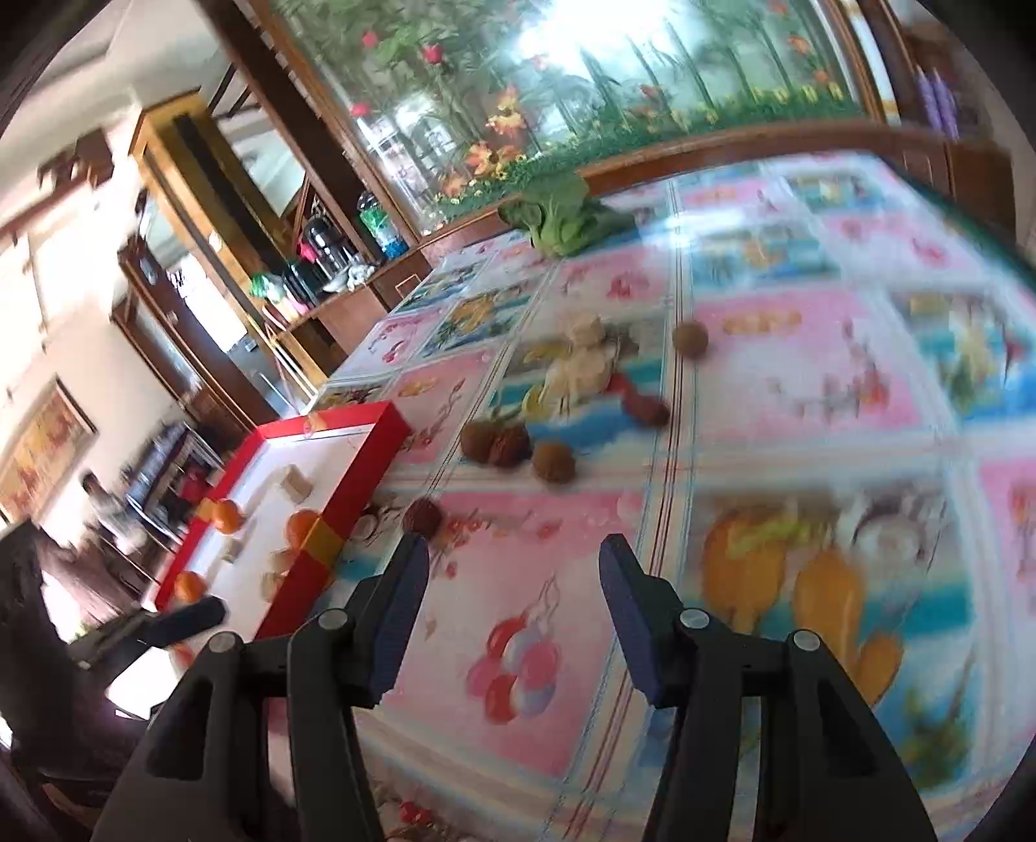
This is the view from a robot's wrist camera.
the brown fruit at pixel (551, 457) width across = 2.0 centimetres
